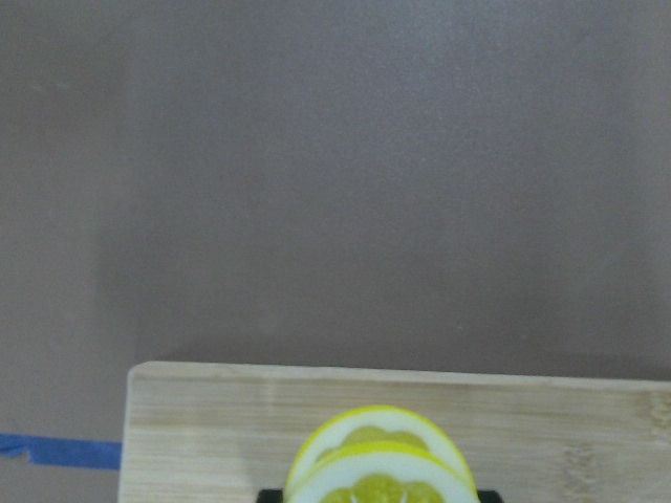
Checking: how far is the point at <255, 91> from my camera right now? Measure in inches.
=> I'd estimate 7.8 in.
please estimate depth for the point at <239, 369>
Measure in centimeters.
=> That's 17.4 cm.
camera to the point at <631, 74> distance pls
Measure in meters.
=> I'd say 0.197 m.
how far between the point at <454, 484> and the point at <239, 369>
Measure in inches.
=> Around 3.3 in.
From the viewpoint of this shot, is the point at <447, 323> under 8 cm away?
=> no
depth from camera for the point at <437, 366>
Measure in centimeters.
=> Depth: 18.7 cm.
